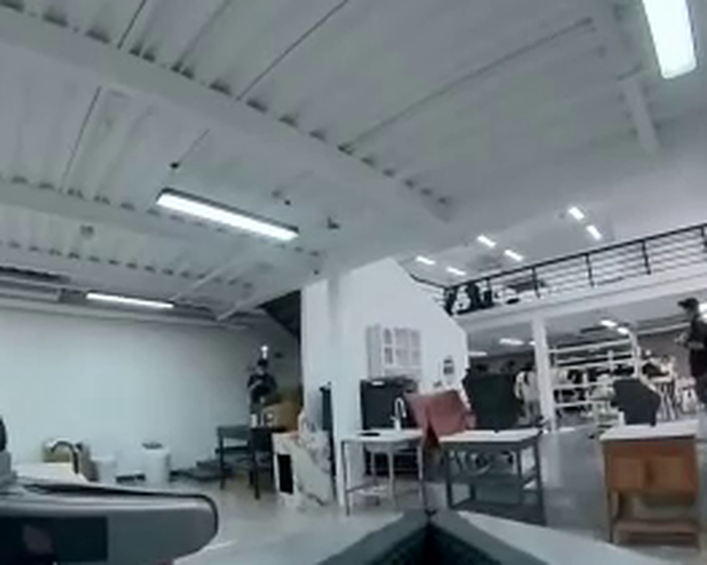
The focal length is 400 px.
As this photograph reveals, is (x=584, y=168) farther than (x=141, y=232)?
No

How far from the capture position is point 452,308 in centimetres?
622.7

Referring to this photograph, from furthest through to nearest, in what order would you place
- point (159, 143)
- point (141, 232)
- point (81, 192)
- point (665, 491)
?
point (141, 232), point (81, 192), point (159, 143), point (665, 491)

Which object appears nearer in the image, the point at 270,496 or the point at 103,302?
the point at 270,496

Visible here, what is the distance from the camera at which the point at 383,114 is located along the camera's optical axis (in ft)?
8.828

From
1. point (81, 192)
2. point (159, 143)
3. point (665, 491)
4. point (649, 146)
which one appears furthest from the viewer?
point (81, 192)

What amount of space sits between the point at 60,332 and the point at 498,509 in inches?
258.88

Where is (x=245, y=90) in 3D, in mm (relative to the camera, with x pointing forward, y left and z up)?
(2437, 690, 1186)

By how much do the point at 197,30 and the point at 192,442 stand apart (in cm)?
622.8

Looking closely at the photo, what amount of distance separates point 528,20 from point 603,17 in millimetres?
392

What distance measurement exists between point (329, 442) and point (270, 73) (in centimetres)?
388.3

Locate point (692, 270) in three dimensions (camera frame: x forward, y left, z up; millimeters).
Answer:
(4404, -4614, 239)

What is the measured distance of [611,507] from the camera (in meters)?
2.180

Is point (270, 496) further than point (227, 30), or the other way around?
point (270, 496)

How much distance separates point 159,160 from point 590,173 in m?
3.452

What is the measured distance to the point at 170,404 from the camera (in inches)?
252.77

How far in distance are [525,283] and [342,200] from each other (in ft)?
10.545

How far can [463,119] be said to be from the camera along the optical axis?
8.891ft

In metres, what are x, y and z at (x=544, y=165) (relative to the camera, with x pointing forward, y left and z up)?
(3.212, -1.621, 1.046)

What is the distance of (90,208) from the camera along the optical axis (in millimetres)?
3681

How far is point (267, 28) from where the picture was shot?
1972mm

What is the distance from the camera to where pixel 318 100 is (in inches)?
100.62

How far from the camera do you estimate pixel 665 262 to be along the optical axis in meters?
4.694
